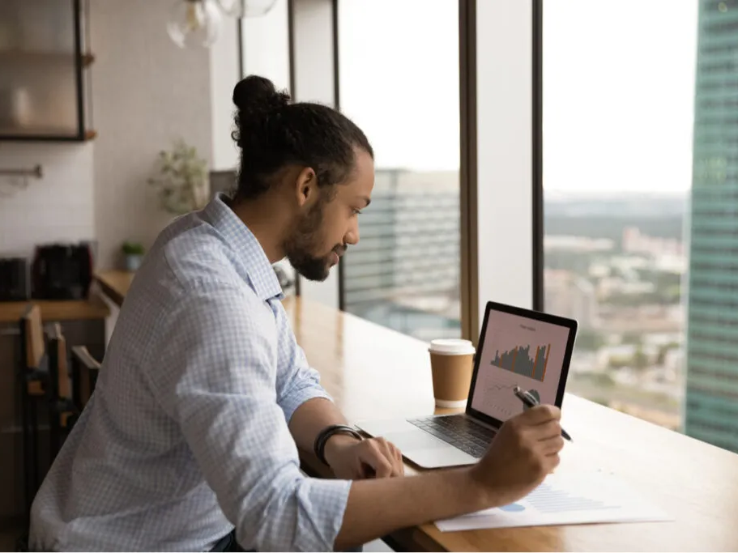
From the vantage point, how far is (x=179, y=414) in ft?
3.50

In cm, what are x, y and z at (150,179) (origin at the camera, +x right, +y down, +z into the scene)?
(-121, -54, 472)

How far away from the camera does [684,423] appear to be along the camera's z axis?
9.29 feet

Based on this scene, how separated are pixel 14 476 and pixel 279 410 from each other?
3.10 meters

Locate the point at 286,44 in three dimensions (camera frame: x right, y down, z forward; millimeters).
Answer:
(-480, -1350, 4965)

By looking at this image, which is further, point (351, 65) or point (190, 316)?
point (351, 65)

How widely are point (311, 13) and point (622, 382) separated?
248cm

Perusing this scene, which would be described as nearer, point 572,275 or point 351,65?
point 572,275

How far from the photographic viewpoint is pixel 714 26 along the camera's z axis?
2.54 meters

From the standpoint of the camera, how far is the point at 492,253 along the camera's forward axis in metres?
2.45

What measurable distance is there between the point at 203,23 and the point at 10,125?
146 centimetres

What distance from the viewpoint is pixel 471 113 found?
2.40 m

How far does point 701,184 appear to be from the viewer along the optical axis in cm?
266

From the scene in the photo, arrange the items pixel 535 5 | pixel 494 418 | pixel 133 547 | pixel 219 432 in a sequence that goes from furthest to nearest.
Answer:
pixel 535 5
pixel 494 418
pixel 133 547
pixel 219 432

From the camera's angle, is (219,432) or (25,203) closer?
(219,432)

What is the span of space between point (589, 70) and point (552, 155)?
1.14ft

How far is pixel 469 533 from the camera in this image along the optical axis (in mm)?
1096

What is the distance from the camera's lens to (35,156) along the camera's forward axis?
4387 millimetres

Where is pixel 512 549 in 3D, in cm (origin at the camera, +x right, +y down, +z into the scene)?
(17, 33, 105)

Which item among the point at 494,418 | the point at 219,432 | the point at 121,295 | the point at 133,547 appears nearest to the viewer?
the point at 219,432

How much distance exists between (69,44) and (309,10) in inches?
46.3

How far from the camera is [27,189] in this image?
4.38 m

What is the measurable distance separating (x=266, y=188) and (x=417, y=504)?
0.57m
